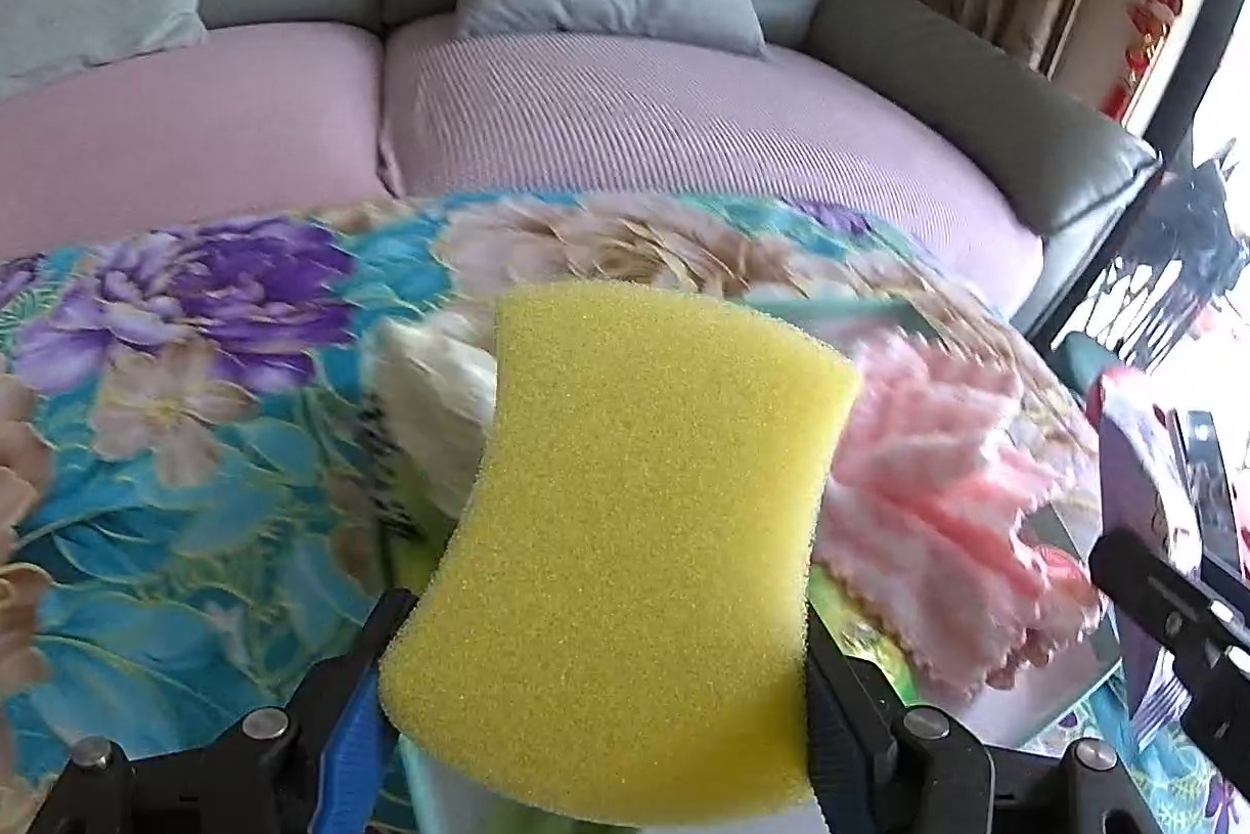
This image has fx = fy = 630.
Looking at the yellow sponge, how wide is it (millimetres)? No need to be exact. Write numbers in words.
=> Fifty-eight millimetres
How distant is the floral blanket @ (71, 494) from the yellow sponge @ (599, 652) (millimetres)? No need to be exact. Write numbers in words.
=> Two hundred forty-three millimetres
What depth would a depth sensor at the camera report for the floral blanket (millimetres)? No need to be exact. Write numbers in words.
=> One hundred ninety-seven millimetres
